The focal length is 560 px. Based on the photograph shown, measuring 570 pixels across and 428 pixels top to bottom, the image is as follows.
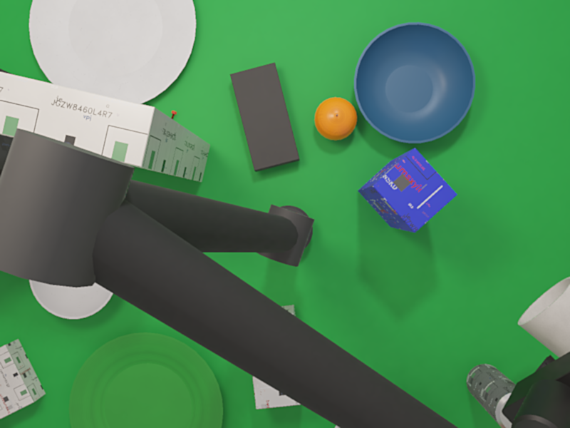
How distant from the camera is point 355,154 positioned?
0.832 meters

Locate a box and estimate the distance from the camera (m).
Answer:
(102, 126), 0.526 m

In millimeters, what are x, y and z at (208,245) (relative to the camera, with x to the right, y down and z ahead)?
(-55, 22, 404)

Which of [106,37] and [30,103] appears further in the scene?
[106,37]

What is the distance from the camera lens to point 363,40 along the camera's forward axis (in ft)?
2.723

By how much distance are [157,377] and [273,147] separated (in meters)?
0.387

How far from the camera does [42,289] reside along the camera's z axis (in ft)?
2.689

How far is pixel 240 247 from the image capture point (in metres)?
0.474

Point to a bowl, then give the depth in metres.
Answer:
[415,82], 0.824 metres

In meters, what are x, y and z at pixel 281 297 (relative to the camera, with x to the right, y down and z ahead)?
(-0.005, 0.126, 0.839)

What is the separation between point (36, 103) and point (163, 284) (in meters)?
0.341

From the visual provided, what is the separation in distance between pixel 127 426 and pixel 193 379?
125mm

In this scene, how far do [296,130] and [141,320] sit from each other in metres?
0.370

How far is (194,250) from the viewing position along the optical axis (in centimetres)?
29.0

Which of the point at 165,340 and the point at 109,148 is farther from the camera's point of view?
the point at 165,340

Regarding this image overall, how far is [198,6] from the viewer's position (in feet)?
2.748

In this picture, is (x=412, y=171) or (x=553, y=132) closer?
(x=412, y=171)

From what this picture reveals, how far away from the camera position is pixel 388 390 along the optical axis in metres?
0.350

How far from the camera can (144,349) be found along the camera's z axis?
2.740 ft
